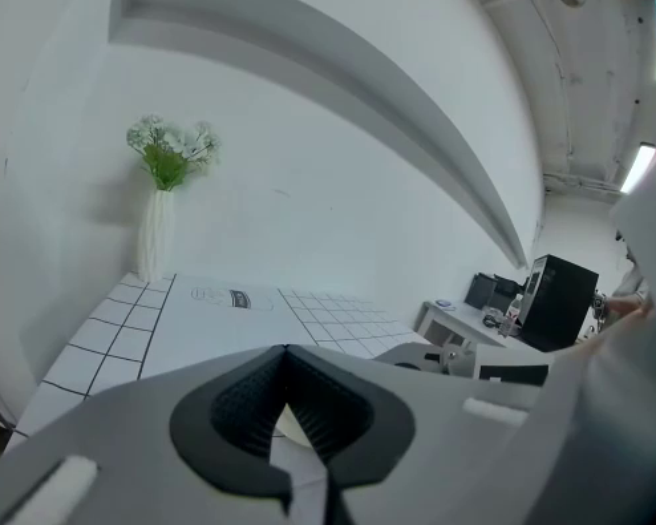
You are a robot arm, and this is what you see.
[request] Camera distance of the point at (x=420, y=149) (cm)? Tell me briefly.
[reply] 71.0 centimeters.
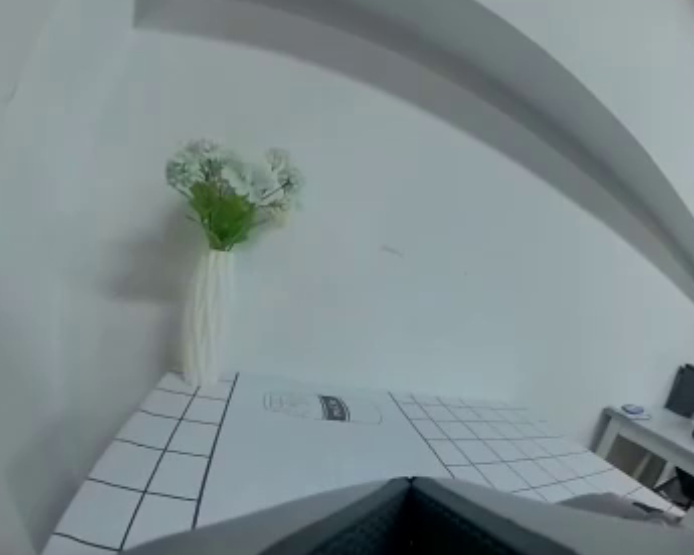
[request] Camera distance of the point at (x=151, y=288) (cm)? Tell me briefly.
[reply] 48.7 centimeters.
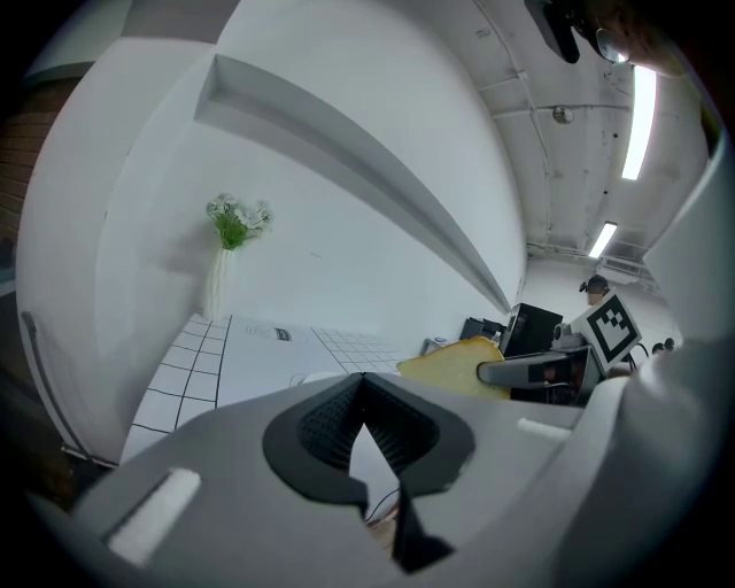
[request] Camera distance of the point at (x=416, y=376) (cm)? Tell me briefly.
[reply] 21.7 centimeters.
